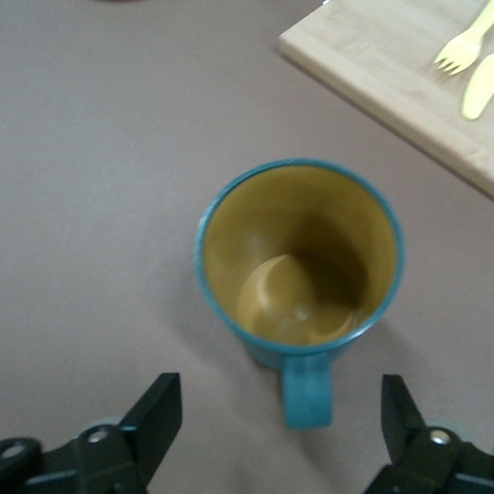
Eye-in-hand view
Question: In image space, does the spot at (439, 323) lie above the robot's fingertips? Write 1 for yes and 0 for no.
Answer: 1

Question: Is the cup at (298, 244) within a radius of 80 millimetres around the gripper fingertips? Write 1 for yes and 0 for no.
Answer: 0

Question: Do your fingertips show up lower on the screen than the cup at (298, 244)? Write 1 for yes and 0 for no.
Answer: 1

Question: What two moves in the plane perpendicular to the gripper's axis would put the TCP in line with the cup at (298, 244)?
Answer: 6 millimetres right; 59 millimetres up

